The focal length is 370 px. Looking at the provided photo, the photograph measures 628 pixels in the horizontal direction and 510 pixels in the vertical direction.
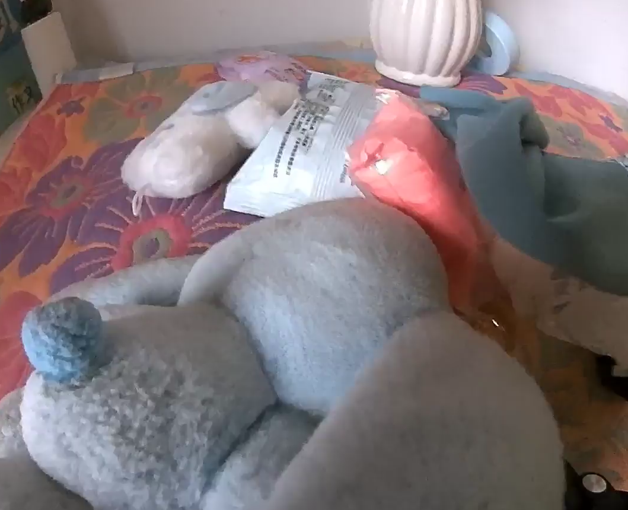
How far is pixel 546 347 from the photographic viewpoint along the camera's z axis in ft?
0.370

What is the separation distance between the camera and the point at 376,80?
0.842 ft

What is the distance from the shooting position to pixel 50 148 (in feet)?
0.714

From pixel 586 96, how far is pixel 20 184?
1.668 feet

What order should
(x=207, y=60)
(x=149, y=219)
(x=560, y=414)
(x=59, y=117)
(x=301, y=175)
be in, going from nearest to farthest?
1. (x=560, y=414)
2. (x=301, y=175)
3. (x=149, y=219)
4. (x=59, y=117)
5. (x=207, y=60)

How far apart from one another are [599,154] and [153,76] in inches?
14.47

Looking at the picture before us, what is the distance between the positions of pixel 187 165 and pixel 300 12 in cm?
27.7

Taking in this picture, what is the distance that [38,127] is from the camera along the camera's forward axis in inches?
8.78

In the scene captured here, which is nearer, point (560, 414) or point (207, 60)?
point (560, 414)

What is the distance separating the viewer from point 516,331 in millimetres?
118

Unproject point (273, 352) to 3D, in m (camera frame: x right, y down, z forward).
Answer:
(-0.007, 0.017, 0.062)

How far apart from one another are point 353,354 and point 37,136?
30.3 cm

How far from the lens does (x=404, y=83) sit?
0.840 feet

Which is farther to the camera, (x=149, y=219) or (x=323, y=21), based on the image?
(x=323, y=21)

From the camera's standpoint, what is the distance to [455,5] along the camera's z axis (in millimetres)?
197

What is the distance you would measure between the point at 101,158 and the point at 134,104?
7.1cm

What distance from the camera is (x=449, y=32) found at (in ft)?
0.688

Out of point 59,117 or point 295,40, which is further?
point 295,40

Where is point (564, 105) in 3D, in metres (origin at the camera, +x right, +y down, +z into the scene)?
(0.222, -0.143, 0.252)

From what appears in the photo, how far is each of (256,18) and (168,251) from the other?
29.6cm

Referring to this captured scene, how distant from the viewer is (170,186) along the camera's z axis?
139 millimetres

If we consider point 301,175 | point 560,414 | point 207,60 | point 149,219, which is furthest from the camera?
point 207,60

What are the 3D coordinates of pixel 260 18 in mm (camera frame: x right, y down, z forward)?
(-55, -246, 316)
